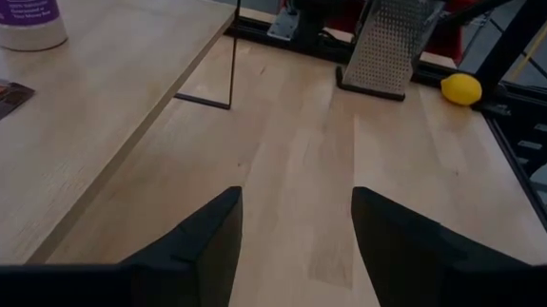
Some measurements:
Relative to the camera, the surface at (219, 301) sits at a depth of 0.077 metres.
Relative to the camera, the surface at (212, 89) sits at a depth of 0.498 metres.
Relative to the camera, the surface at (342, 190) sits at a depth of 0.387 metres.
Relative to the camera, the surface at (449, 103) sits at a depth of 0.606 metres.
Relative to the camera, the surface at (380, 29) sits at a depth of 0.495 metres.
Relative to the camera, the surface at (272, 241) sits at a depth of 0.318 metres.
The actual distance between the surface at (342, 190) and the surface at (449, 103) is close to 0.370 metres.
